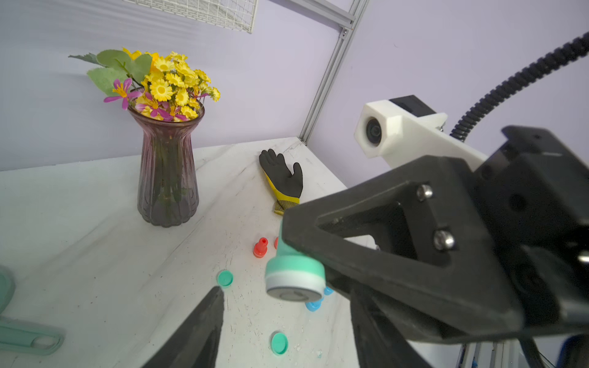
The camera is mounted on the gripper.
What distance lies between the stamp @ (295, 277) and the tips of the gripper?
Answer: Close to 0.018 m.
